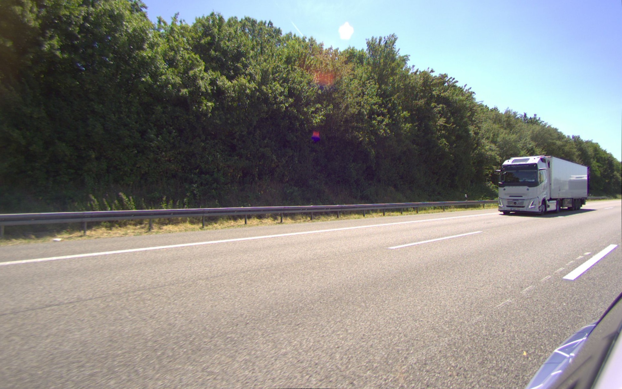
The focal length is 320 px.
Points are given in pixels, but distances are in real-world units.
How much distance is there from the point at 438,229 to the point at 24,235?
14389 mm

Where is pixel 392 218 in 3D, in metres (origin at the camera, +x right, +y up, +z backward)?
(4.53, -1.42, -17.08)

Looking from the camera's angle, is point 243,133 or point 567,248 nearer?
point 567,248

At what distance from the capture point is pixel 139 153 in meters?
15.3

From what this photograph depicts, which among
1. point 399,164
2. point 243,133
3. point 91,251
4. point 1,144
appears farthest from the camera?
point 399,164

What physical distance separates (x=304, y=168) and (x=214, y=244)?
12928 millimetres

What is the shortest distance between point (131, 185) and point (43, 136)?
3.69m

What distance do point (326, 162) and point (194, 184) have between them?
34.8 feet

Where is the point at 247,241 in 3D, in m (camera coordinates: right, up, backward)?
(-1.73, -1.41, -9.43)

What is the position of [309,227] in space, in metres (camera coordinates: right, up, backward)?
(0.10, -1.41, -12.98)

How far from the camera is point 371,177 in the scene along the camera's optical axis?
29.1m

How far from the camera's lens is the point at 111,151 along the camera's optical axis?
47.8 ft

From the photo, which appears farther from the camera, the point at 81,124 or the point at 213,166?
the point at 213,166

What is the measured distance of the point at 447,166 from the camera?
35.1m

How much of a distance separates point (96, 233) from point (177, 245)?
15.6ft

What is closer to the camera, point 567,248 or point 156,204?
point 567,248

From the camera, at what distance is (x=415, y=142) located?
1268 inches

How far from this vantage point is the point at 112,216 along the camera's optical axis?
35.7 feet

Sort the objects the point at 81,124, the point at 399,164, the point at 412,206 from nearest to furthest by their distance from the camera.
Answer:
1. the point at 81,124
2. the point at 412,206
3. the point at 399,164

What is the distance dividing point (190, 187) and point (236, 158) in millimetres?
3302

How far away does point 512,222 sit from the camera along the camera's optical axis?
50.4 feet

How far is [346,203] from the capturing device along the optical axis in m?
21.0

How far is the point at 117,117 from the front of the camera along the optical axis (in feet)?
48.4
